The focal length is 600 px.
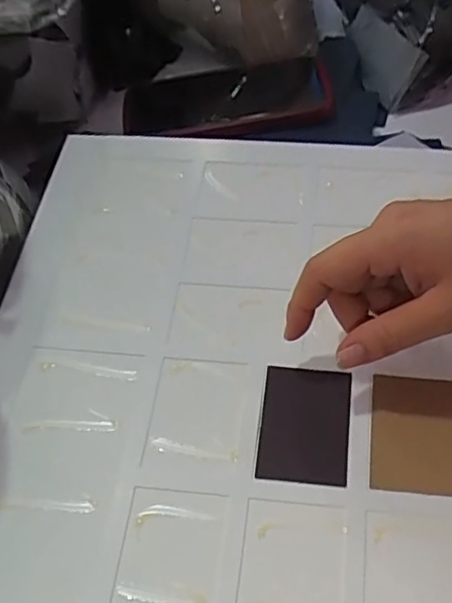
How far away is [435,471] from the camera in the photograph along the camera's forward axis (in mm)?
296

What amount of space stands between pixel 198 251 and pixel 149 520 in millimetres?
178

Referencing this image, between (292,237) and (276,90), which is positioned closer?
(292,237)

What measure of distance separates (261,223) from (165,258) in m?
0.07

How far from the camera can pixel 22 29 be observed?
461mm

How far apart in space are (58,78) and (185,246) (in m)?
0.21

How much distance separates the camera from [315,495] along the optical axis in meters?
0.29

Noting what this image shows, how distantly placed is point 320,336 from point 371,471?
0.08 meters

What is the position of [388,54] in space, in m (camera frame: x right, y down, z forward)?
(0.134, -0.195, 0.527)

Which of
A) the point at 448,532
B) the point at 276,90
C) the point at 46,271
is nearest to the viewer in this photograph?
the point at 448,532

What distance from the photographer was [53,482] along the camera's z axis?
30.7 cm

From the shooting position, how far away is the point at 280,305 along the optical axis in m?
0.36

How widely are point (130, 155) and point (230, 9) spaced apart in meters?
0.17

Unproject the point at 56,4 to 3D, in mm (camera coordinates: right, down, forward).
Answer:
(-119, -203, 476)

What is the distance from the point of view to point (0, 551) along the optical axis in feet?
0.95

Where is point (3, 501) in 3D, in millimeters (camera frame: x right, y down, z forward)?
(-116, 104, 303)

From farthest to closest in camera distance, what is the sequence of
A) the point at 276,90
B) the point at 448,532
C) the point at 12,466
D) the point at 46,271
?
the point at 276,90
the point at 46,271
the point at 12,466
the point at 448,532

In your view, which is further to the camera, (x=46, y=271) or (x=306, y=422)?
(x=46, y=271)

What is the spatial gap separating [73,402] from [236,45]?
1.206 ft

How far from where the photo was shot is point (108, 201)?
438 mm

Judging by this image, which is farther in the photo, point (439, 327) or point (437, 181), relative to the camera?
point (437, 181)

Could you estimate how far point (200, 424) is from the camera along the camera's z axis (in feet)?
1.07

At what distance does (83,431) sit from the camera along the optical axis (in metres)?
0.33
